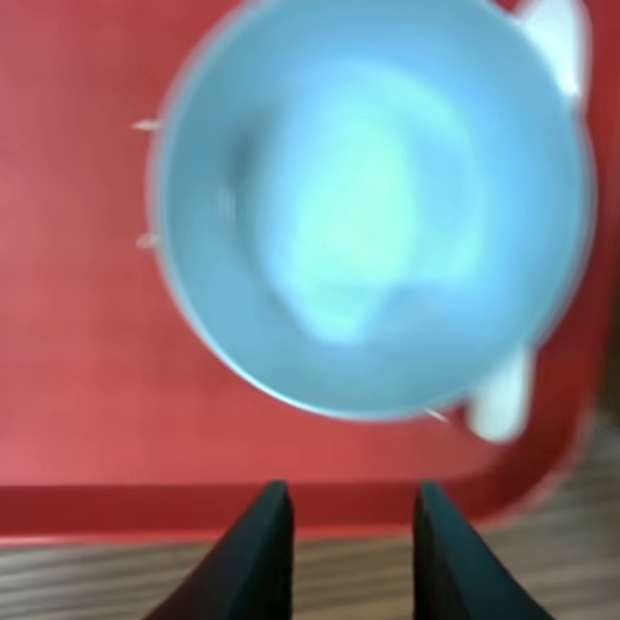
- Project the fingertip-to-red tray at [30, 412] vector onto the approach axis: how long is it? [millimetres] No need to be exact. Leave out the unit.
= 82
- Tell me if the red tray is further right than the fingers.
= no
